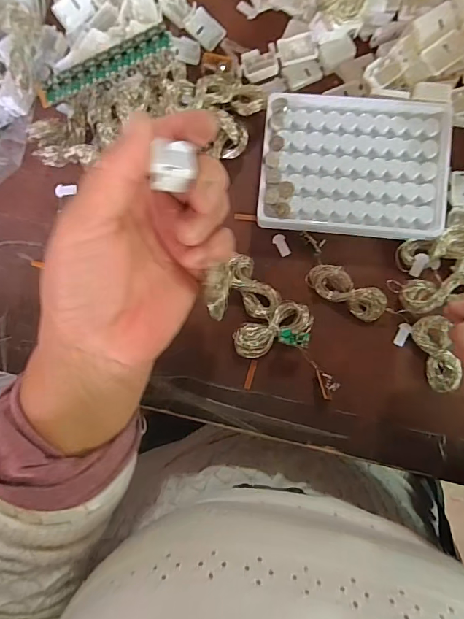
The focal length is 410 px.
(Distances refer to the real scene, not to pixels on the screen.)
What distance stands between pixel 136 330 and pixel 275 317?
127 millimetres

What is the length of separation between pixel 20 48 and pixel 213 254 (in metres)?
0.214

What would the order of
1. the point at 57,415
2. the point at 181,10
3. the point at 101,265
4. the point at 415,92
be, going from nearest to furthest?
the point at 101,265
the point at 57,415
the point at 415,92
the point at 181,10

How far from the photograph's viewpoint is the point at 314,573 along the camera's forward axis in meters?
0.208

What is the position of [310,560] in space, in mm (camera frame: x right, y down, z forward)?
(41, 130, 215)

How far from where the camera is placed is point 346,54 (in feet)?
1.029

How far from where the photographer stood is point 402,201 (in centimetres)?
29.5

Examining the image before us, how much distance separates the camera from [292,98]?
0.986ft

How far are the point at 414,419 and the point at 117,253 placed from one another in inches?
9.44

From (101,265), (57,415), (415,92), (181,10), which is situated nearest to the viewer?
(101,265)

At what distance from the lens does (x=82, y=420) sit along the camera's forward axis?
214 millimetres

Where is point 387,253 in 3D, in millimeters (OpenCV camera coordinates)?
(115, -41, 307)

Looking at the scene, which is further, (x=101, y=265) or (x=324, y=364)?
(x=324, y=364)

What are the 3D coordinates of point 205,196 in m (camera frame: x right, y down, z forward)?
(-0.012, -0.052, 0.192)

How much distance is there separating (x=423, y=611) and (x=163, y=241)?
224 mm

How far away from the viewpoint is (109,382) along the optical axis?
0.209 m

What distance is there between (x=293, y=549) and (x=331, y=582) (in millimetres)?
24

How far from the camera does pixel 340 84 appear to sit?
0.320 metres

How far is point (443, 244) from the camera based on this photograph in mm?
294

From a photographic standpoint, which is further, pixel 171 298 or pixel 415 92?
pixel 415 92

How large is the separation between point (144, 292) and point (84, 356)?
0.043 meters

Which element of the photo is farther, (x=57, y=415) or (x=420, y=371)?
(x=420, y=371)

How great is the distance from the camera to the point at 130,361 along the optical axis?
0.208 metres
